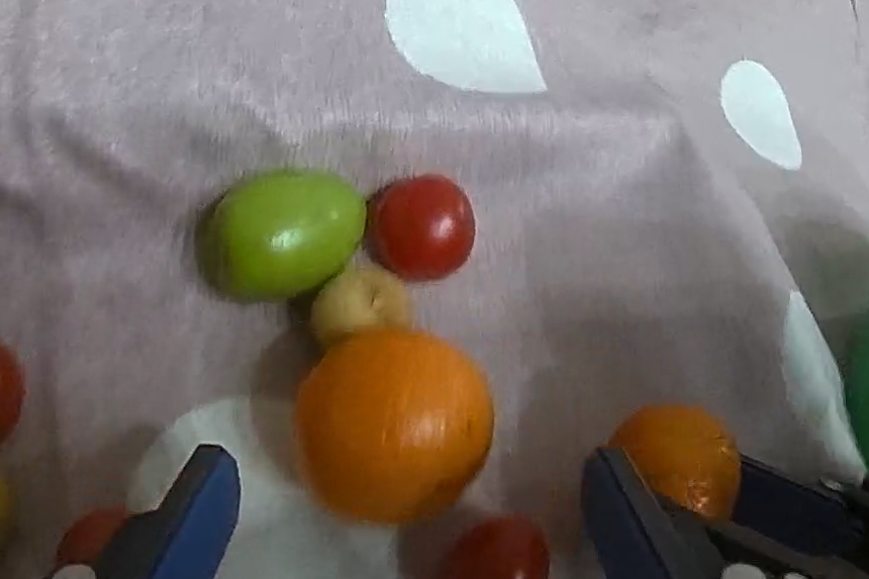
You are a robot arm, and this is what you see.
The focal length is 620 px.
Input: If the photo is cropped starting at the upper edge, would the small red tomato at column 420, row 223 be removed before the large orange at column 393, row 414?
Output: yes
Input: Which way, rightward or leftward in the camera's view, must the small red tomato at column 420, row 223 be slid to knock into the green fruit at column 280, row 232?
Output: leftward
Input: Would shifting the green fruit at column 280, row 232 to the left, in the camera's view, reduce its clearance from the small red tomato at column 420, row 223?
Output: no
